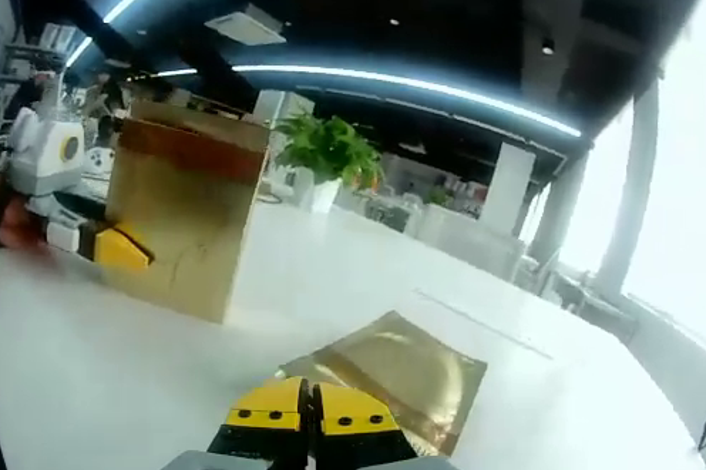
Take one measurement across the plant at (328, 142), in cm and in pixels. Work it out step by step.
True span ≈ 19.5 cm
Edge pixels: (325, 181), (331, 118)
Span in the image = √((331 − 325)² + (181 − 118)²) = 63 px
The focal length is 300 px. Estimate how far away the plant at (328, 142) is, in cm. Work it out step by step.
Distance from the camera = focal length × true span ÷ span in the image = 300 × 19.5 ÷ 63 = 92.9 cm
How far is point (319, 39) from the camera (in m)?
3.491
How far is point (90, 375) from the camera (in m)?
0.132
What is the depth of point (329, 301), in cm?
37.2
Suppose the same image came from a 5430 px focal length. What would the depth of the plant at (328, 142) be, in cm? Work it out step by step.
Distance from the camera = focal length × true span ÷ span in the image = 5430 × 19.5 ÷ 63 = 1680.7 cm
